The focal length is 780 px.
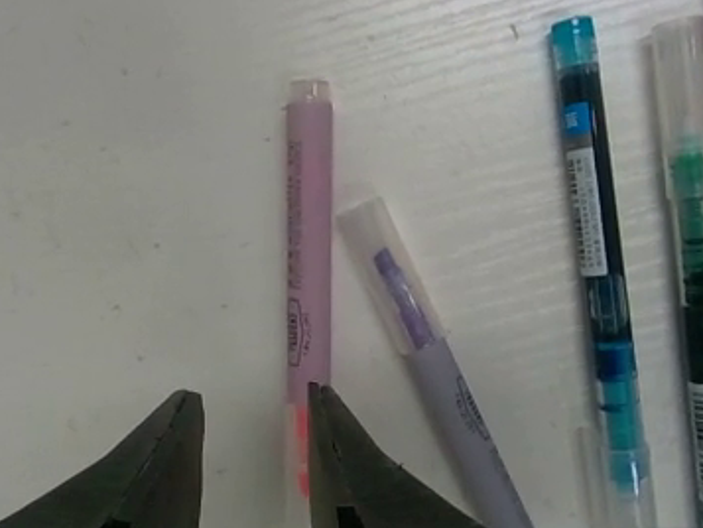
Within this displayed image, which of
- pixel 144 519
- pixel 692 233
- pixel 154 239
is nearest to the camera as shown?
pixel 144 519

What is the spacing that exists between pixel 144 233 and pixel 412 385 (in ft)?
0.266

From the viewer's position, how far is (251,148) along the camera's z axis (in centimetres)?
20.1

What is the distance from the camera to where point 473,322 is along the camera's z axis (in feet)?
0.650

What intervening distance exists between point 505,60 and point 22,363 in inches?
5.98

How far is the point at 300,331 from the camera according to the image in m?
0.197

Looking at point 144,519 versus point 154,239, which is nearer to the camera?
point 144,519

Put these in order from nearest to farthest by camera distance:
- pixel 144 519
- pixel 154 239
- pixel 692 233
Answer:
pixel 144 519 < pixel 692 233 < pixel 154 239

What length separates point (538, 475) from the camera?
199 millimetres

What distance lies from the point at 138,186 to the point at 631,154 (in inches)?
4.85

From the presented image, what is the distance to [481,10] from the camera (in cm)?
19.3

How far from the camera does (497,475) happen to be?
0.195 m

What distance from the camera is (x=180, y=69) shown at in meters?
0.201

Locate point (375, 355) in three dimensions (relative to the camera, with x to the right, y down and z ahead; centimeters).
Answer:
(0.6, 2.4, 20.1)

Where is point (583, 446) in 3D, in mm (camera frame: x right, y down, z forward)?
(58, 46, 197)

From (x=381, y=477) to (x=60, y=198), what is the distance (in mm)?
146

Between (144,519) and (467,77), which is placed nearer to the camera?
(144,519)

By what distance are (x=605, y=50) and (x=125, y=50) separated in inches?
4.70

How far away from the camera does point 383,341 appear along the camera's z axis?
0.658ft

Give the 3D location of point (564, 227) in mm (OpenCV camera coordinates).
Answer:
(51, -9, 194)

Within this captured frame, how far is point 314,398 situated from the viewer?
14.3cm

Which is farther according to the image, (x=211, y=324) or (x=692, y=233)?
(x=211, y=324)

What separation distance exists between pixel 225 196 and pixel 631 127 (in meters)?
0.100
